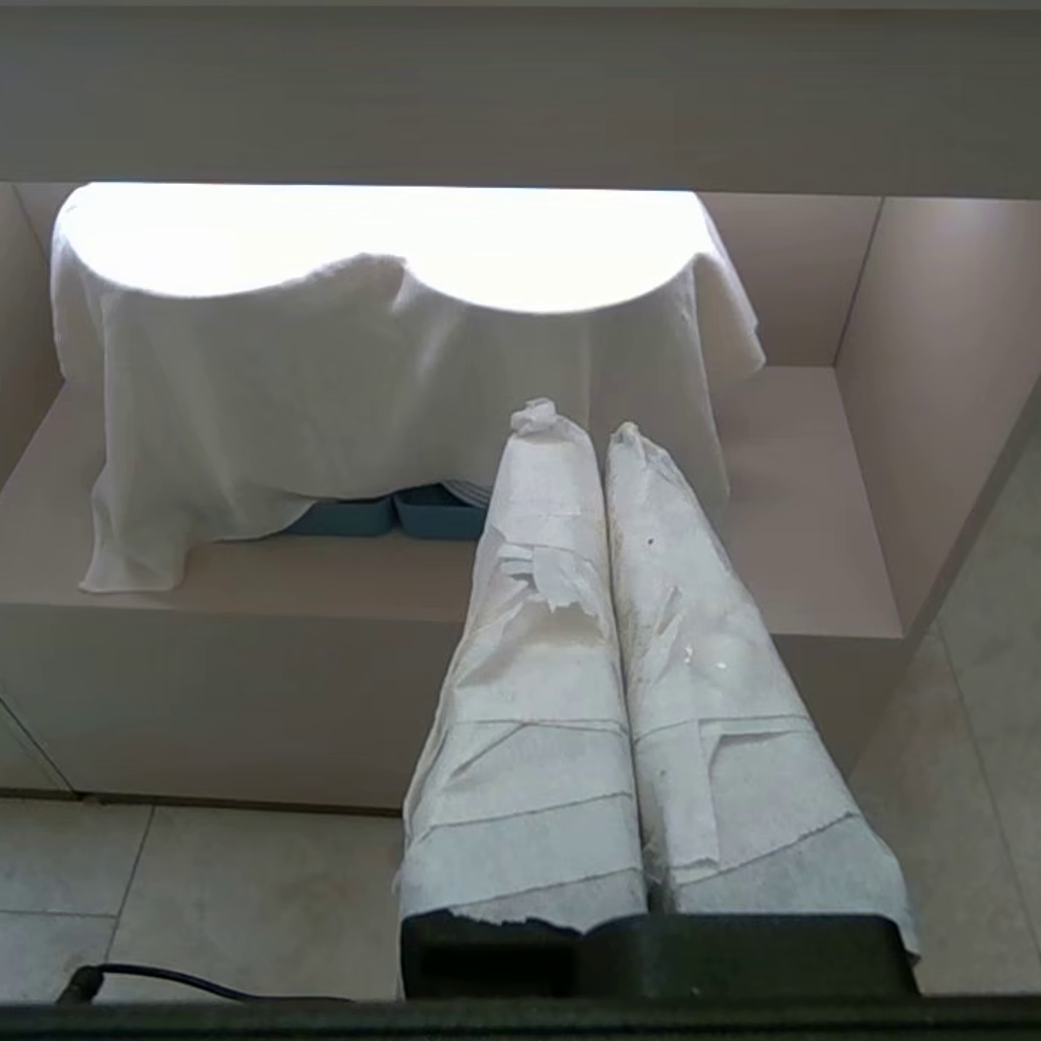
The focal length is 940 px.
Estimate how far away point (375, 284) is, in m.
0.679
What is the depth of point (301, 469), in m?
0.769
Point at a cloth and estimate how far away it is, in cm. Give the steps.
Pixel: (311, 330)
Endpoints: (101, 389), (755, 319)
Apparent size = √((755 - 101)² + (389 - 319)²) = 658 px
Physical size ≈ 51.7 cm
Distance = focal length × physical size / apparent size = 940 × 51.7 / 658 = 73.9 cm
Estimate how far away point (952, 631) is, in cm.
124.0
